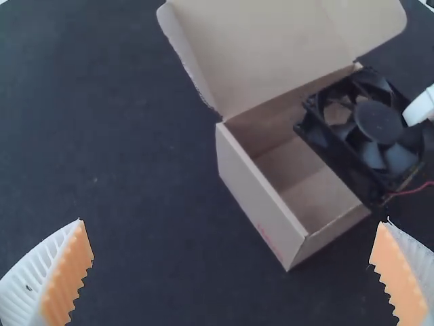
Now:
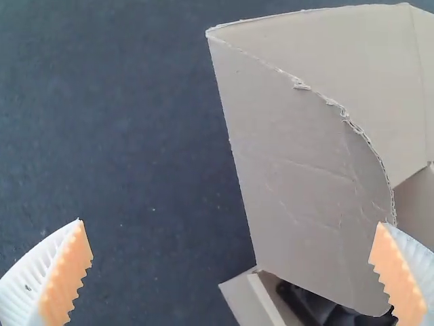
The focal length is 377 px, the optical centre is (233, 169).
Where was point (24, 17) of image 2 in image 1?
[54, 58]
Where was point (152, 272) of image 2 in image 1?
[176, 187]
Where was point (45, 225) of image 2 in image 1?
[95, 175]
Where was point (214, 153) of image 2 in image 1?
[208, 107]
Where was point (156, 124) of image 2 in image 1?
[165, 99]
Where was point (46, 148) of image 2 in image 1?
[91, 129]
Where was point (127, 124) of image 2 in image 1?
[145, 103]
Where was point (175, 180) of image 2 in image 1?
[184, 127]
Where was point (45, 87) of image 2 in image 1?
[83, 95]
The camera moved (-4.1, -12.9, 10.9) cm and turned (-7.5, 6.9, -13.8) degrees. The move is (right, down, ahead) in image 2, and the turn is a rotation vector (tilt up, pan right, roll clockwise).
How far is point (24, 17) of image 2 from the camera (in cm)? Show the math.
Match in image 1: (54, 58)
Lens distortion: too large to triangulate
Depth by eye: about 32.1 cm
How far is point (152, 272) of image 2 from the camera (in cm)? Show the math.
Match in image 1: (176, 187)
Lens distortion: too large to triangulate
Depth by eye: about 26.6 cm
